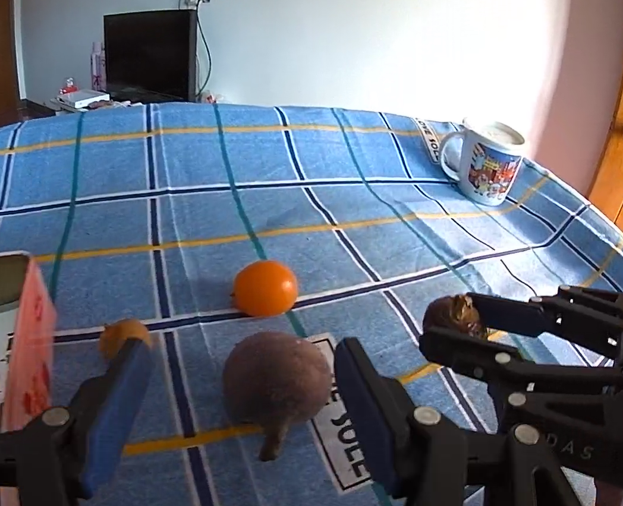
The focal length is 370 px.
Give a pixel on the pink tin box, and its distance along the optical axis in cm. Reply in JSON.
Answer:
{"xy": [31, 321], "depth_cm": 13.9}

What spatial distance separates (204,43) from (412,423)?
1.769 m

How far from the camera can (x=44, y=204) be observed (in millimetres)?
265

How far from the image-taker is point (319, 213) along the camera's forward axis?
1.113ft

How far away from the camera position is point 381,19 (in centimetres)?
107.1

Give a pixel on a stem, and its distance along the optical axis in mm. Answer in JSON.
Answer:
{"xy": [273, 443], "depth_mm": 139}

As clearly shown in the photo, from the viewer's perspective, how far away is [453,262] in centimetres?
31.3

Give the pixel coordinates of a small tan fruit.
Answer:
(126, 335)

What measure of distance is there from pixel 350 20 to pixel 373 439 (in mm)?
1375

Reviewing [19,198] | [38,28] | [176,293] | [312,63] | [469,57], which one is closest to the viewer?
[176,293]

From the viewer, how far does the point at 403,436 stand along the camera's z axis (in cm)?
7.4

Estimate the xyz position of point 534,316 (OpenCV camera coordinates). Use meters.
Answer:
(0.122, 0.033, 0.167)

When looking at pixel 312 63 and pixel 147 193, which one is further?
pixel 312 63

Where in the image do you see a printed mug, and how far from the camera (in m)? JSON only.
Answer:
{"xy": [488, 169], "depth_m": 0.423}

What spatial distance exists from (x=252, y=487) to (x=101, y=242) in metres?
0.213

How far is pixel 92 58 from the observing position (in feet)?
6.022

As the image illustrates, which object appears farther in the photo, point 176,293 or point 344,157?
point 344,157

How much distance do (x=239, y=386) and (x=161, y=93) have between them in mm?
1739

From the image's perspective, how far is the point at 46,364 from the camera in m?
0.146

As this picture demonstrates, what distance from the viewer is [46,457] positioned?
0.049 metres

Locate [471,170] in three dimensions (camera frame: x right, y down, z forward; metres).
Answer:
(0.217, -0.107, 0.443)
